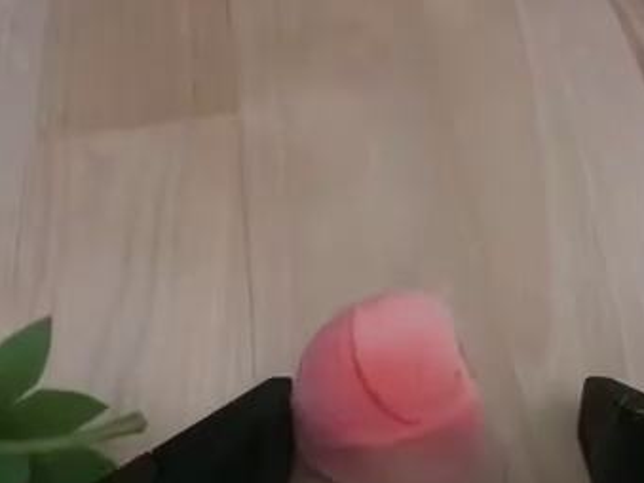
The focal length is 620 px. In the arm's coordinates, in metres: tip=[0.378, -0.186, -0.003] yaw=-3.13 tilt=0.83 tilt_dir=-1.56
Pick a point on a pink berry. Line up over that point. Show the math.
Pink berry: pixel (388, 394)
Going straight down, the gripper lands at: (425, 409)
Error right in the picture: about -0.008 m
Error up in the picture: about -0.007 m (measured parallel to the ground, though from here the point appears above the landing spot)
Picture right, in the arm's axes = (cos(yaw), sin(yaw)) = (cos(-3.13), sin(-3.13)) = (-1.000, -0.012)
Picture up, in the arm's axes = (-sin(yaw), cos(yaw)) = (0.012, -1.000)
Move = error right * picture right + error up * picture up = -0.008 * (-1.000, -0.012) + (-0.007) * (0.012, -1.000) = (0.008, 0.007) m
Target = tip + move = (0.378, -0.186) + (0.008, 0.007) = (0.386, -0.179) m
Length of the move = sqrt(0.008^2 + 0.007^2) = 0.011 m
Already lined up (within 0.02 m)? 0.011 < 0.02, so yes
